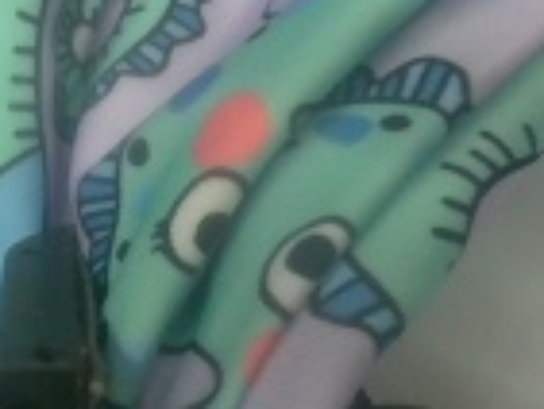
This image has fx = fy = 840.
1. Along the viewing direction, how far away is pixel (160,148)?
Approximately 8.2 cm.
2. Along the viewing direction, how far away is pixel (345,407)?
Approximately 7.4 cm.
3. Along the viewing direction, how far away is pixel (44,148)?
Approximately 8.3 cm.
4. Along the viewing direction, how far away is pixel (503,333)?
Approximately 11.7 cm.
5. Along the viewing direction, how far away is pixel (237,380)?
Approximately 7.2 cm.
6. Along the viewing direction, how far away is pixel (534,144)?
Approximately 8.4 cm.
